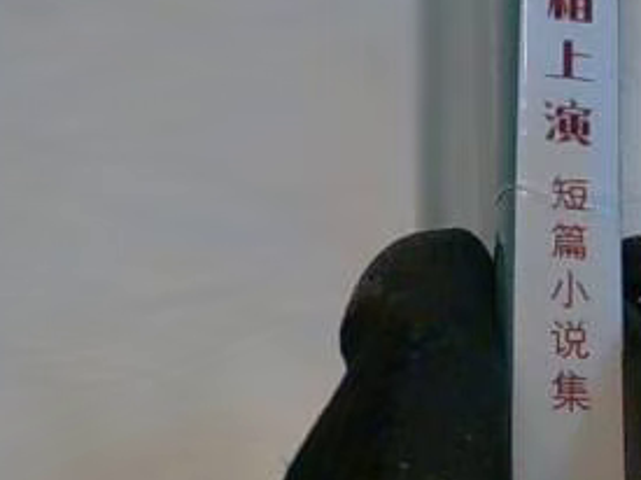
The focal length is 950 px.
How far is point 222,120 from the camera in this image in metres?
0.433

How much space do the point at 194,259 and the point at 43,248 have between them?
0.203 ft

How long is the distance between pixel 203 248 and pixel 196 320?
36 millimetres

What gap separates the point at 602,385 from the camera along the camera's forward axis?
0.071 m

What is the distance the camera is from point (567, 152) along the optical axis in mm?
78

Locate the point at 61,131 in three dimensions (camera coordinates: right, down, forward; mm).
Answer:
(-113, -49, 443)

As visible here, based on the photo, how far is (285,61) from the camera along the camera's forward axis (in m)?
0.457

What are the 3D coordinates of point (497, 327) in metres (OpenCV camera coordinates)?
(0.014, 0.007, 0.076)

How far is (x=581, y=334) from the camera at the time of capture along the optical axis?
0.237ft

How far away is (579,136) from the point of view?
79 millimetres

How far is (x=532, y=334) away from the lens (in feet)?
0.237

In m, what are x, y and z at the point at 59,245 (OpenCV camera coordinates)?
(-0.100, 0.002, 0.389)

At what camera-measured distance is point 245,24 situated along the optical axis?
48.5 cm

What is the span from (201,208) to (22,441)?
114 mm

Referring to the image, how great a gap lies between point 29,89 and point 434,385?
436mm

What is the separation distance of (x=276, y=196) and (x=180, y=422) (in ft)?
0.354

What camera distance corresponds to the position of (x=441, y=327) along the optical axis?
73mm
